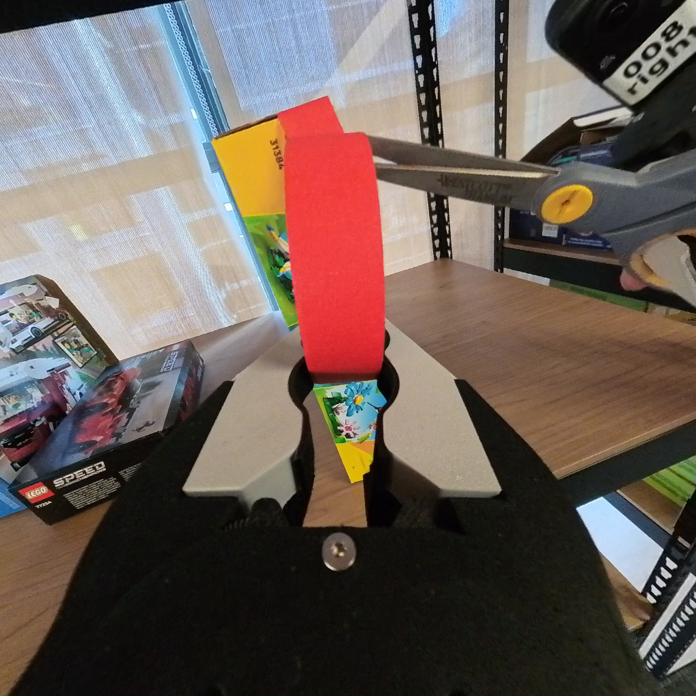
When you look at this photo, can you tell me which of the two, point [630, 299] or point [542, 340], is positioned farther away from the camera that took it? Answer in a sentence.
Of the two, point [630, 299] and point [542, 340], the farther is point [630, 299].
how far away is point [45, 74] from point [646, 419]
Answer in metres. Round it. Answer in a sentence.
The real-world distance between point [646, 419] and point [45, 74] is approximately 0.93 m.
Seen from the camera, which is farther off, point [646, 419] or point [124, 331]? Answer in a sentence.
Looking at point [646, 419] and point [124, 331], the one further back is point [124, 331].
